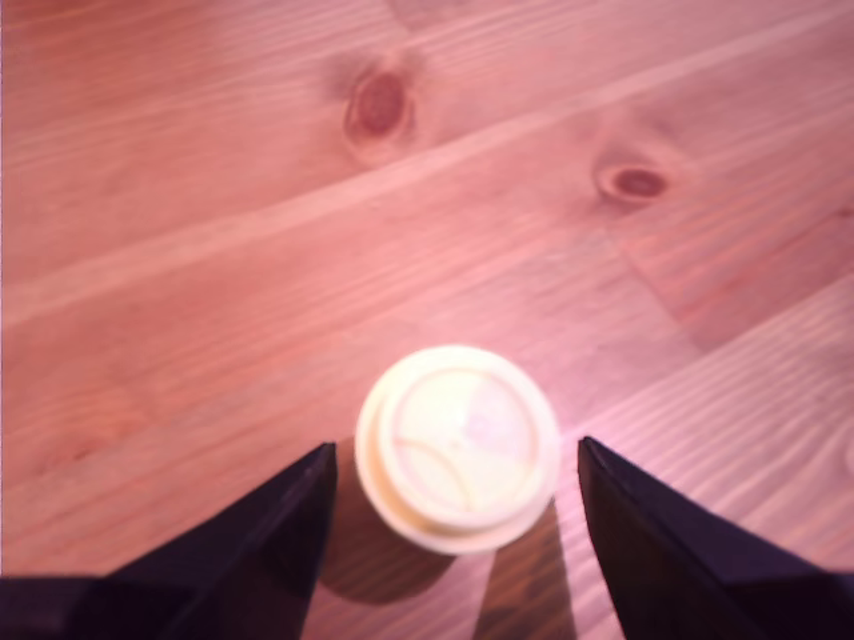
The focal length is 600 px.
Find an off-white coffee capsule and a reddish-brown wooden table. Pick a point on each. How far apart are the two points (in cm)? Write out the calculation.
Off-white coffee capsule: pixel (457, 447), depth ≈ 10.4 cm
Reddish-brown wooden table: pixel (202, 200), depth ≈ 16.8 cm
Difference across the image ≈ 8.8 cm
Depth difference = 16.8 - 10.4 = 6.4 cm
Total distance = sqrt(difference across the image^2 + depth difference^2) = sqrt(8.8^2 + 6.4^2) = 10.9 cm
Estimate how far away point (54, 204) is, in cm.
16.2
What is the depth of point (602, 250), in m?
0.176
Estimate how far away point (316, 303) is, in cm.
15.9
